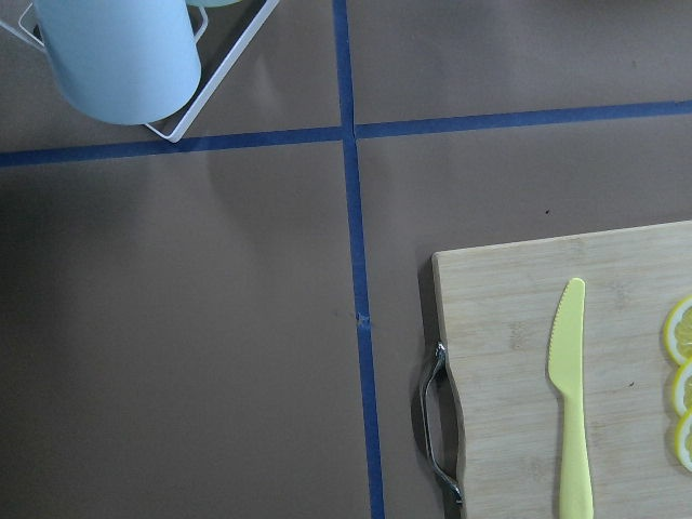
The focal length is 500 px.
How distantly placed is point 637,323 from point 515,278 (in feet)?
0.292

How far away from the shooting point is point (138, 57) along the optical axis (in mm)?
224

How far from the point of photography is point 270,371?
34.8cm

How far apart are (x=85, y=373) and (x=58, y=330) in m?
0.035

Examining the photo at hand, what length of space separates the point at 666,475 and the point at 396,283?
225 millimetres

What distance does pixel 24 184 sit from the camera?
34.2 cm

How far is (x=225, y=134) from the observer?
34.6cm

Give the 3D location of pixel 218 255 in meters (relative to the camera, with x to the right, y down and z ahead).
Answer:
(-0.088, -0.005, 0.346)

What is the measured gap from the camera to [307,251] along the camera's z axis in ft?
1.142

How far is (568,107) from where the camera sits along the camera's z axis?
35.1 centimetres

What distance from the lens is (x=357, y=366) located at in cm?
35.0

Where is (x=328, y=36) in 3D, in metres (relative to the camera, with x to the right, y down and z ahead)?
(-0.013, -0.156, 0.346)

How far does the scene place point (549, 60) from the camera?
350mm

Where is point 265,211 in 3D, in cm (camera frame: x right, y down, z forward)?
(-5.6, -3.5, 34.7)

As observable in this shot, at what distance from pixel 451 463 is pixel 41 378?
288 mm

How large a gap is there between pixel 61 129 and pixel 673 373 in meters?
0.449

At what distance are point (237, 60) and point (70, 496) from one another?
321mm

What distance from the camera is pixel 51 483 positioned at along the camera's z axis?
0.343 metres
